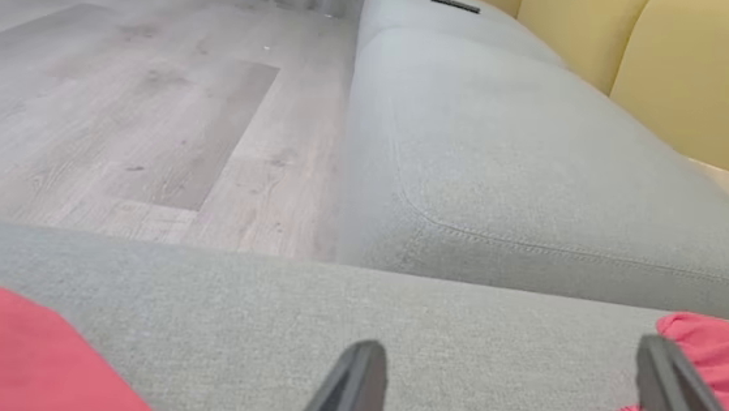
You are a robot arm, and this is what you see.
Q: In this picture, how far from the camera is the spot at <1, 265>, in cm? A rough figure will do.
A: Roughly 37cm.
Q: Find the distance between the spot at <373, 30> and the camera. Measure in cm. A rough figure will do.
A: Estimated at 176cm.
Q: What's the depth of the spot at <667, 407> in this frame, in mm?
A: About 78mm from the camera.
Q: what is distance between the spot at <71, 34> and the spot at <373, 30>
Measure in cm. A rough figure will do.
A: About 99cm apart.
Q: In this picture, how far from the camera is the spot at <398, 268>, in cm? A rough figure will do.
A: It's roughly 63cm from the lens.
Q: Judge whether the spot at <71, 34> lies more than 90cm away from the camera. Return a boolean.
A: true
